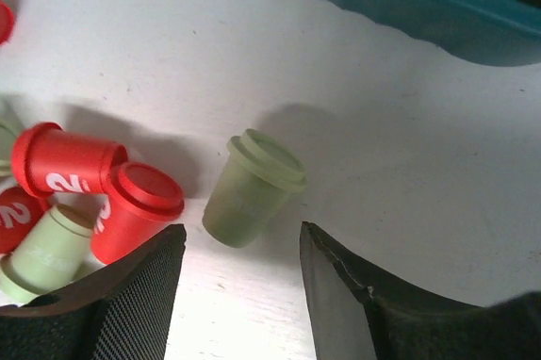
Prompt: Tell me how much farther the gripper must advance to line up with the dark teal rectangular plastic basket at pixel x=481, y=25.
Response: 2 cm.

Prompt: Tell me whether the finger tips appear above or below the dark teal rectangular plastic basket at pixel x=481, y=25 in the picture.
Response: Below.

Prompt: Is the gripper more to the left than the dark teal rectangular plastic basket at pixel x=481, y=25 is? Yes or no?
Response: Yes.

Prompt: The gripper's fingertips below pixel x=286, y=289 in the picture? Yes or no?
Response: No.

